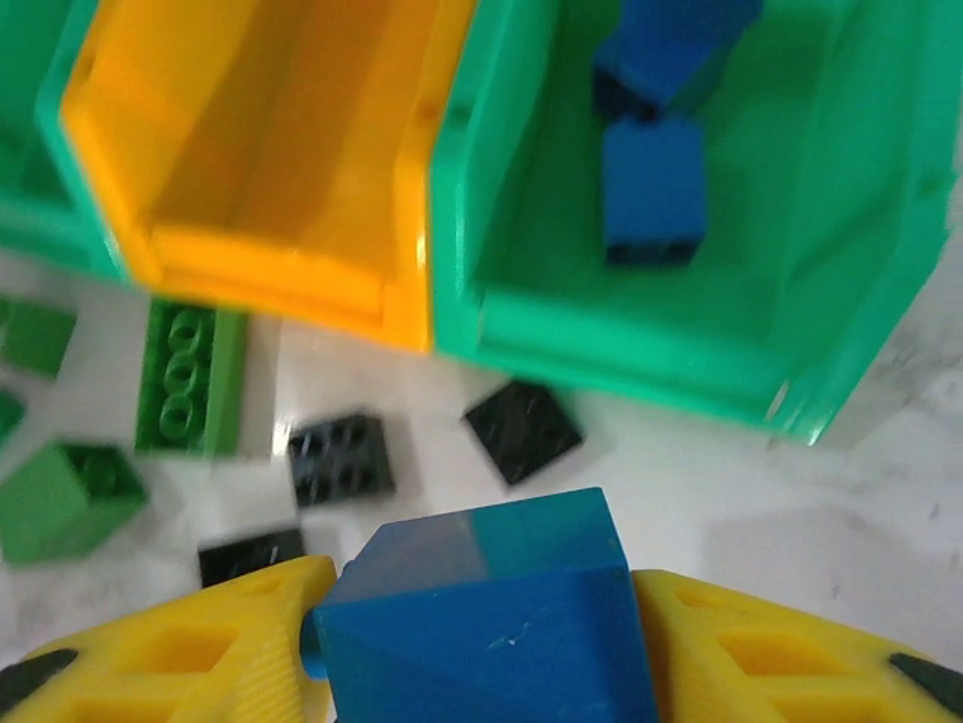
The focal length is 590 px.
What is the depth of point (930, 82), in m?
0.137
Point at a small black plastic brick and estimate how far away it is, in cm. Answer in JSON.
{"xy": [522, 428], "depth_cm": 19.7}
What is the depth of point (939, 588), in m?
0.185
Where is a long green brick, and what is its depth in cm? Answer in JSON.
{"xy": [196, 353], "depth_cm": 22.5}
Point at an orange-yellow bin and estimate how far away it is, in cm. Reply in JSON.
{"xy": [252, 136], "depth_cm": 25.4}
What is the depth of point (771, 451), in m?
0.201
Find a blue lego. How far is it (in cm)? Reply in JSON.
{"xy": [489, 613], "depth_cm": 6.8}
